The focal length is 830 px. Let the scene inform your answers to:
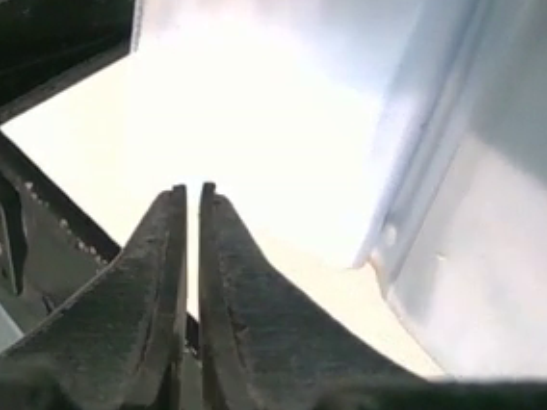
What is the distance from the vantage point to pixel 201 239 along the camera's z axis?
0.120m

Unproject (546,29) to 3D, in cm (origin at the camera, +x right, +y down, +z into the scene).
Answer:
(4.5, -2.9, 13.9)

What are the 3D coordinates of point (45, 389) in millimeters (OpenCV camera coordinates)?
(-9, 7, 34)

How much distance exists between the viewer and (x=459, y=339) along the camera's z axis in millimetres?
182

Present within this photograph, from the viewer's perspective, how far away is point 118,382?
7.1cm

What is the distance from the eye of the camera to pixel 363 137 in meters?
0.163

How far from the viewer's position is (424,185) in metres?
0.172

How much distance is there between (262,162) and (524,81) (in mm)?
57

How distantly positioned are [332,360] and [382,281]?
0.393 feet

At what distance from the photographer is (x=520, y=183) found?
0.504 ft

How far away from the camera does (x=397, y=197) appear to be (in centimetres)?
17.9

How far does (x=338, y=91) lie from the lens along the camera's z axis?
0.158 m

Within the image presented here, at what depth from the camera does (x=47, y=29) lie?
0.158 meters

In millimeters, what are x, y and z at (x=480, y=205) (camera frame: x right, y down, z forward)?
(39, 0, 163)
